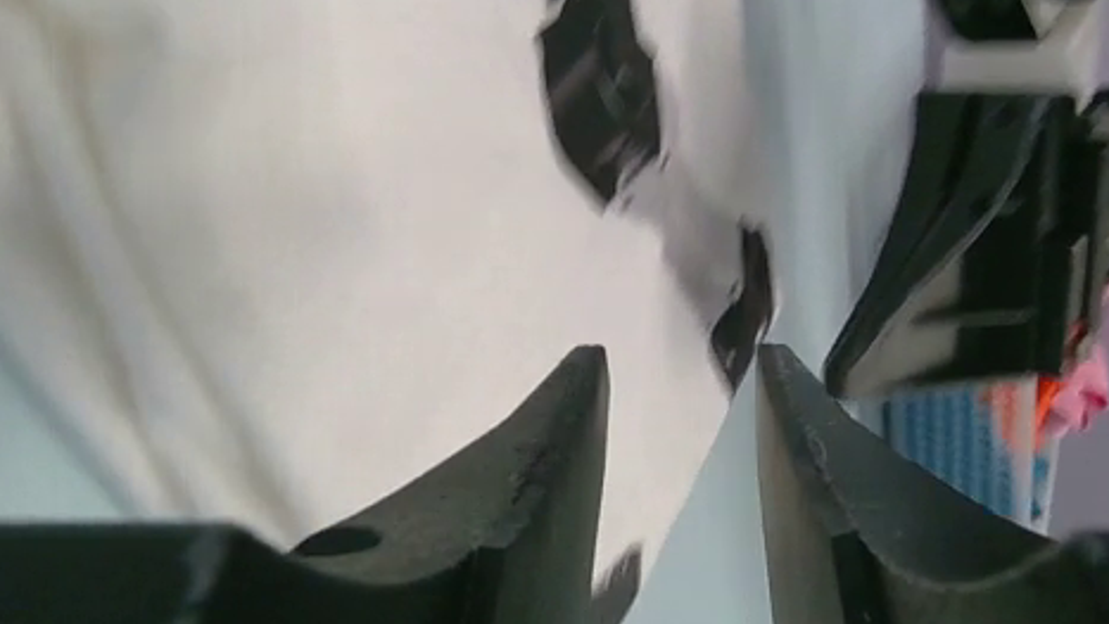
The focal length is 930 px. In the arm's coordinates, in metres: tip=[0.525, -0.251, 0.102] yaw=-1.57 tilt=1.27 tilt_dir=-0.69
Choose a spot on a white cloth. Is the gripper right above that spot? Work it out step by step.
White cloth: at (248, 200)
Spot straight below the gripper: (348, 323)
Offset right in the image ≈ -0.021 m
Offset up in the image ≈ 0.024 m
Image right, in the arm's axes = (cos(yaw), sin(yaw)) = (cos(-1.57), sin(-1.57)) = (0.001, -1.000)
Image up, in the arm's axes = (-sin(yaw), cos(yaw)) = (1.000, 0.001)
Move = offset right · image right + offset up · image up = -0.021 · (0.001, -1.000) + 0.024 · (1.000, 0.001) = (0.024, 0.021) m
Goal = tip + move = (0.525, -0.251) + (0.024, 0.021) = (0.549, -0.230) m
Length of the move = √(0.024² + 0.021²) = 0.032 m
Lined up (within 0.02 m)? 0.032 ≥ 0.02, so no
